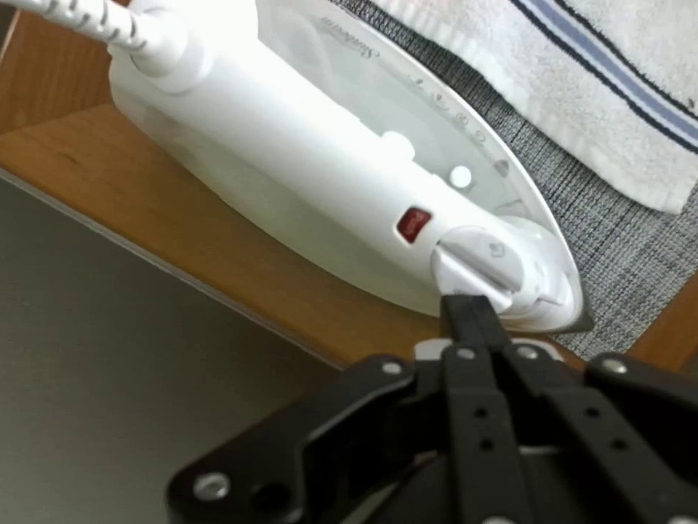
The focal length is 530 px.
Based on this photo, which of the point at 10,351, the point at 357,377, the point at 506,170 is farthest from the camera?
the point at 10,351

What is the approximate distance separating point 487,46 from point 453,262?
0.150m

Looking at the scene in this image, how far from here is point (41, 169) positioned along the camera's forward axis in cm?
31.1

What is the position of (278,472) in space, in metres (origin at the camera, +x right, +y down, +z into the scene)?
(-0.012, 0.036, 0.090)

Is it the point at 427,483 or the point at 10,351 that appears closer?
the point at 427,483

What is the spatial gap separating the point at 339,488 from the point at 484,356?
0.149ft

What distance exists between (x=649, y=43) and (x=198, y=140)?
0.225m

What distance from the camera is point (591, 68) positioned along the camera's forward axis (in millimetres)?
267

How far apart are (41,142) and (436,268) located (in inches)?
9.95

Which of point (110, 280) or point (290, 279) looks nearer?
point (290, 279)

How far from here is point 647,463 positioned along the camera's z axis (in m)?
0.081

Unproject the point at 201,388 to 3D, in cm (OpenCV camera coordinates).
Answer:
(-17.7, 15.2, 64.9)

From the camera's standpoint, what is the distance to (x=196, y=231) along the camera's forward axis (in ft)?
1.020

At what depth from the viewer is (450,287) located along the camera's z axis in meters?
0.172

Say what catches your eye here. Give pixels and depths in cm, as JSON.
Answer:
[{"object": "white dial", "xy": [485, 254], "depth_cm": 16.9}]

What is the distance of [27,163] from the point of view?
0.310 m

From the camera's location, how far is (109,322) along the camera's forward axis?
0.673m

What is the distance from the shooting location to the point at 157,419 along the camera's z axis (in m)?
0.563
